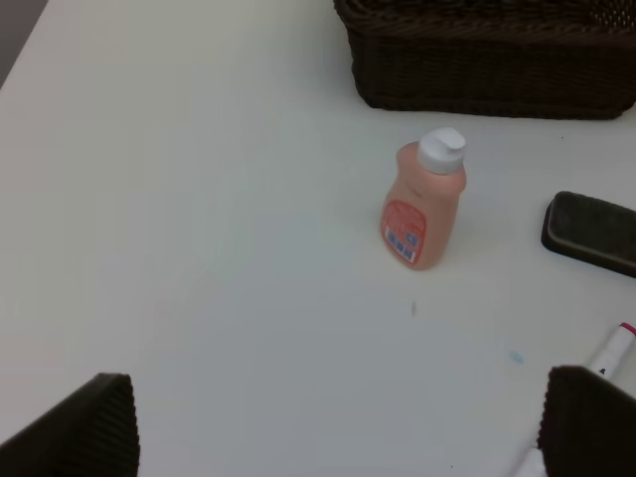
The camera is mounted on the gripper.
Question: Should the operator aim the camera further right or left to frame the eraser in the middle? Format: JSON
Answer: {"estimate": "right"}

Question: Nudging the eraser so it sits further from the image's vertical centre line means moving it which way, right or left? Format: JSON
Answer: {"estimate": "right"}

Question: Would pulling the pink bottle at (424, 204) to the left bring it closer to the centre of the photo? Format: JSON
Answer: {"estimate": "yes"}

